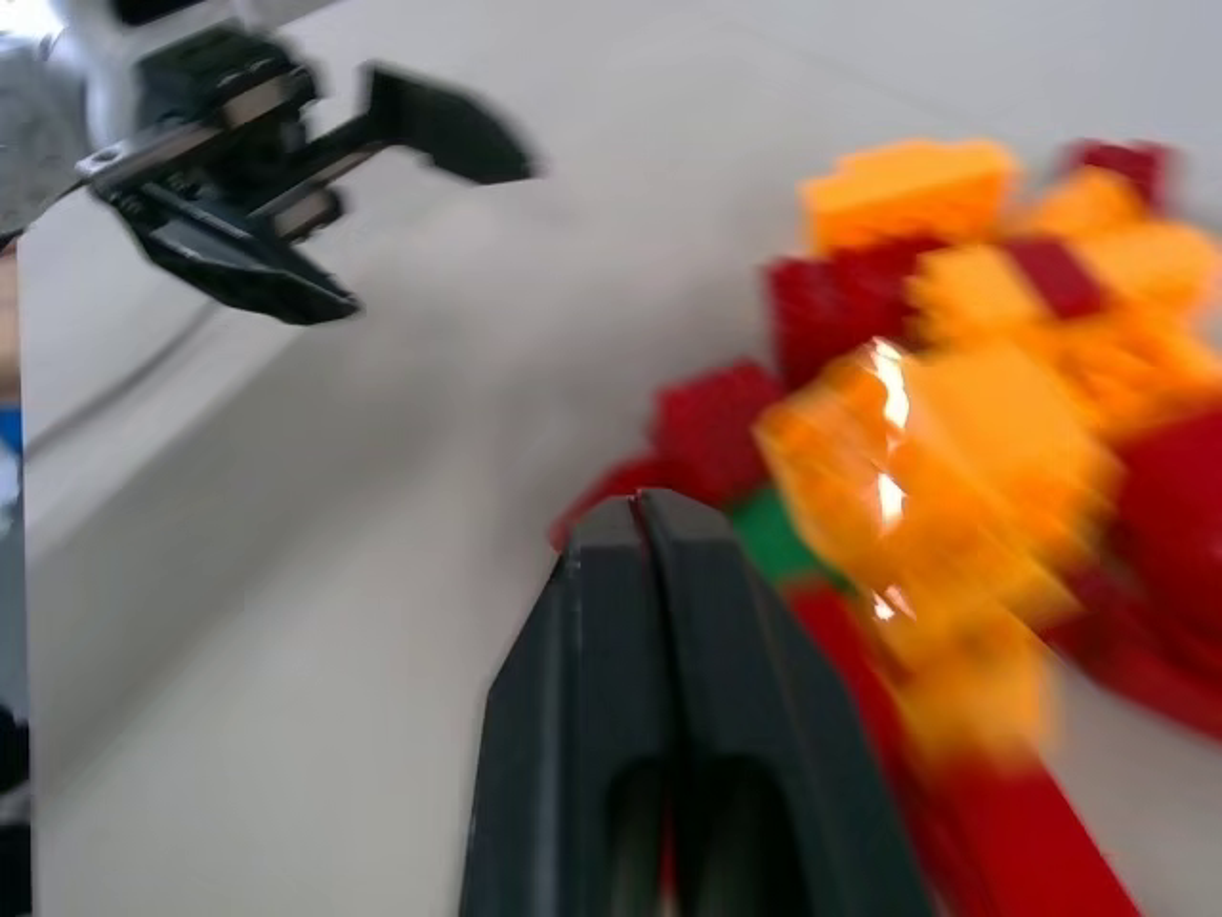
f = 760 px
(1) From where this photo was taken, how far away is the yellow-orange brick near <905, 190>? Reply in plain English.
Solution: Looks like 21.3 centimetres.
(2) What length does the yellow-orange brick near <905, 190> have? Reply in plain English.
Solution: I'd guess 5.9 centimetres.
